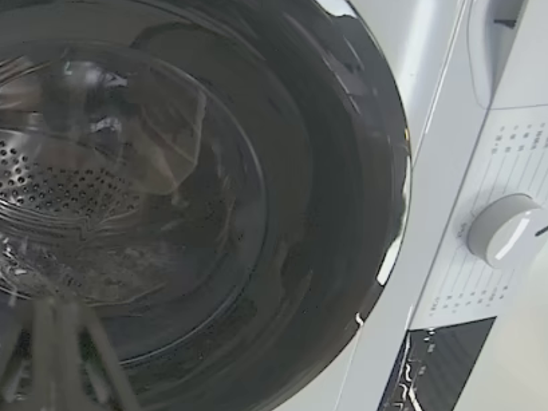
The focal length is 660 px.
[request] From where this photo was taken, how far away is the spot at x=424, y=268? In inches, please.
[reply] Around 22.0 in.
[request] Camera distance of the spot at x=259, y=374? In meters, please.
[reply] 0.553 m or so.
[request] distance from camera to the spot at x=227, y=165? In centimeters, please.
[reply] Its depth is about 48.5 cm.
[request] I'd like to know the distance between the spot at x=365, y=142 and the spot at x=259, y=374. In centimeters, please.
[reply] Around 21.6 cm, point to point.
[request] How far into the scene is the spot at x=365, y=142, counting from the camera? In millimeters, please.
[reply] Roughly 448 mm from the viewpoint.
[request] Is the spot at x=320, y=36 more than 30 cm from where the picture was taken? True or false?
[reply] true
